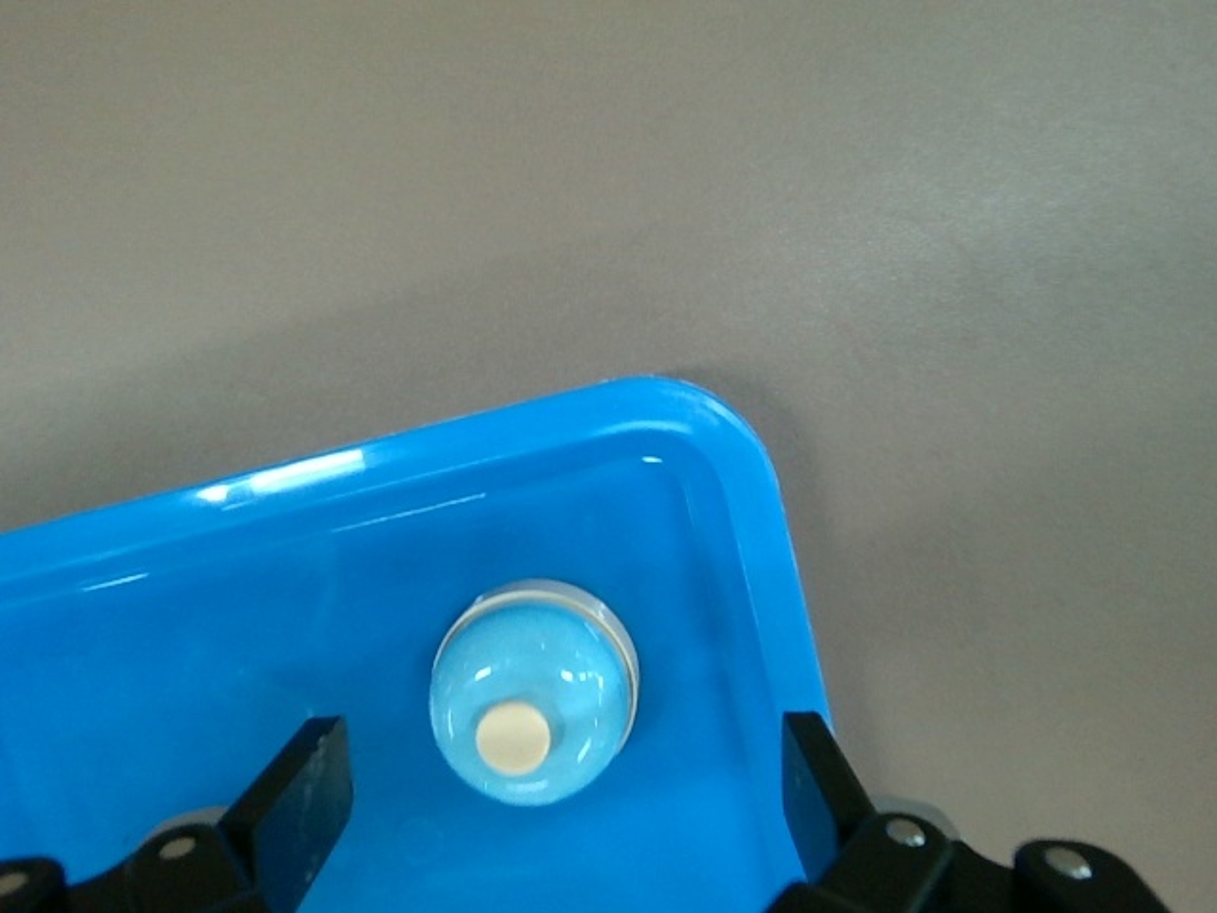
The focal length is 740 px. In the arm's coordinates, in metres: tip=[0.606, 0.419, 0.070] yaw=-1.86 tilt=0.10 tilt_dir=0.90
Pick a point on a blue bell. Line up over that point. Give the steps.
Blue bell: pixel (531, 697)
Spot straight below the gripper: (588, 660)
Error right in the picture ≈ -0.014 m
Error up in the picture ≈ -0.007 m
Picture right, in the arm's axes = (cos(yaw), sin(yaw)) = (cos(-1.86), sin(-1.86)) = (-0.285, -0.958)
Picture up, in the arm's axes = (-sin(yaw), cos(yaw)) = (0.958, -0.285)
Move = error right · picture right + error up · picture up = -0.014 · (-0.285, -0.958) + (-0.007) · (0.958, -0.285) = (-0.003, 0.015) m
Target = tip + move = (0.606, 0.419) + (-0.003, 0.015) = (0.603, 0.434) m
Length of the move = √((-0.003)² + 0.015²) = 0.015 m
Already lined up (within 0.02 m)? 0.015 < 0.02, so yes
